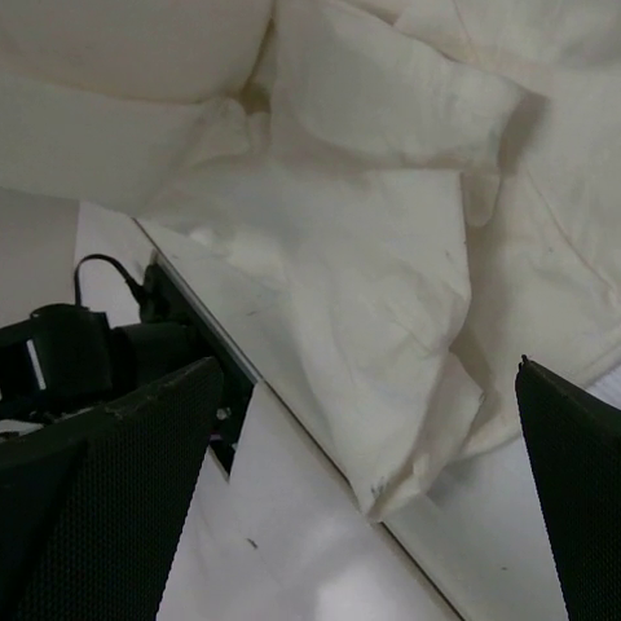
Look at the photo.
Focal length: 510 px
Question: lateral delta fingertips to the off-white cloth located at <591, 132>
A. left by 93 mm
B. right by 93 mm
Answer: B. right by 93 mm

Question: How much more must the gripper move forward for its fingers to be level with the off-white cloth located at <591, 132>?
A. 116 mm
B. 36 mm
C. 20 mm
D. 64 mm
Answer: A. 116 mm

